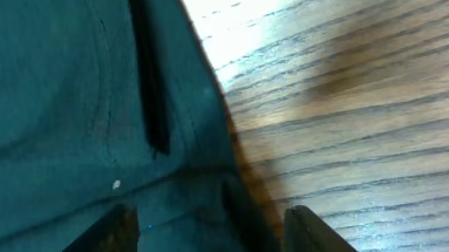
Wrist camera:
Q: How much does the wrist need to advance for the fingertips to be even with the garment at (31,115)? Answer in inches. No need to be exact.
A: In the gripper's forward direction, the gap from the tips to the garment at (31,115) measures 2 in.
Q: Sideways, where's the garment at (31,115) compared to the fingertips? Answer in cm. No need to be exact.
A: Taken left-right from the claw, the garment at (31,115) is located 7 cm to the left.
